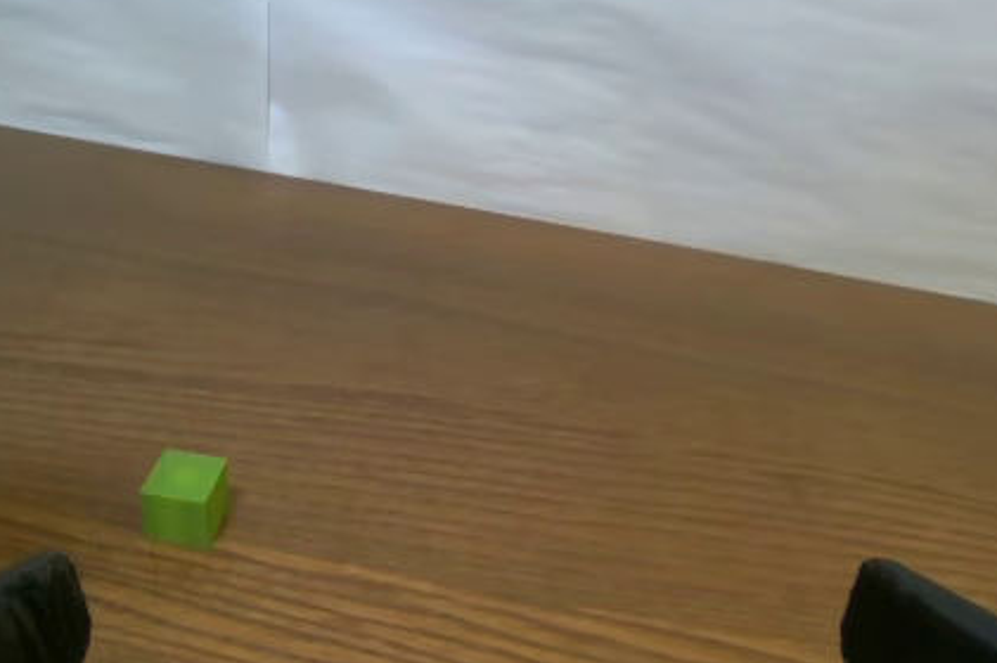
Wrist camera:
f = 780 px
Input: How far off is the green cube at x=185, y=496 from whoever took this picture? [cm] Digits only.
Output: 30.4
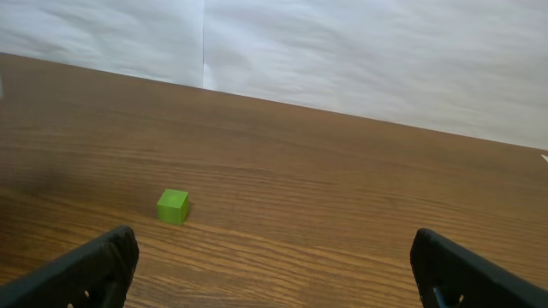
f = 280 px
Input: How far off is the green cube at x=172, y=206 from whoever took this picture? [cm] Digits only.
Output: 30.3
